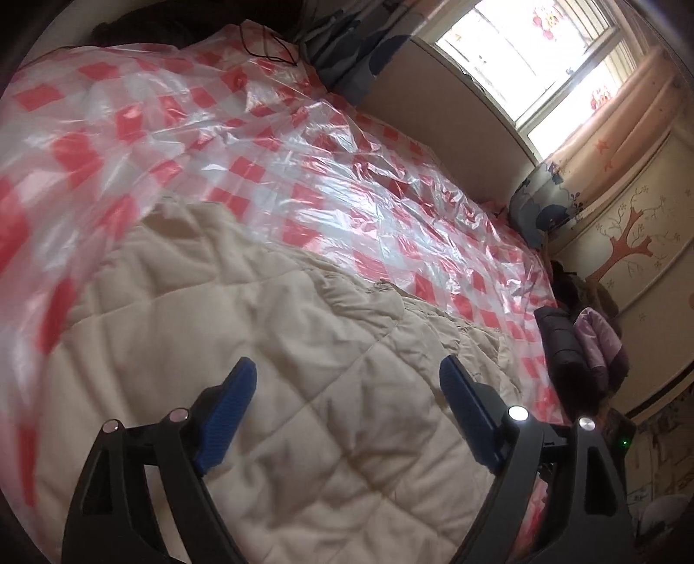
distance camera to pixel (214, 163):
13.0 in
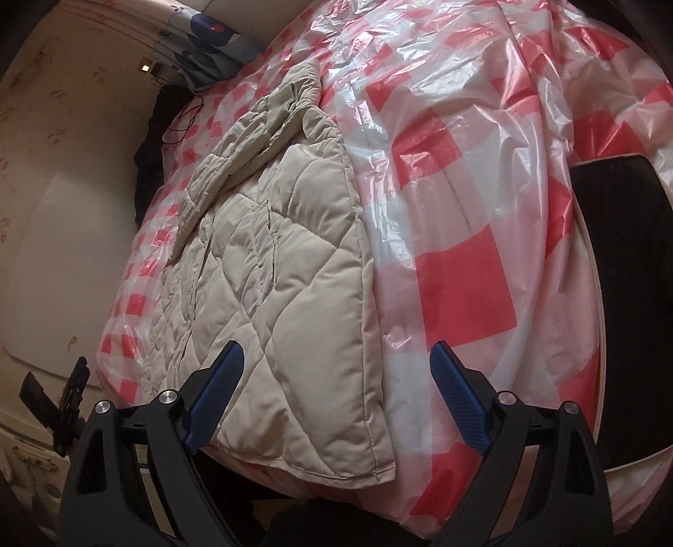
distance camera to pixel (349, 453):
4.2 in
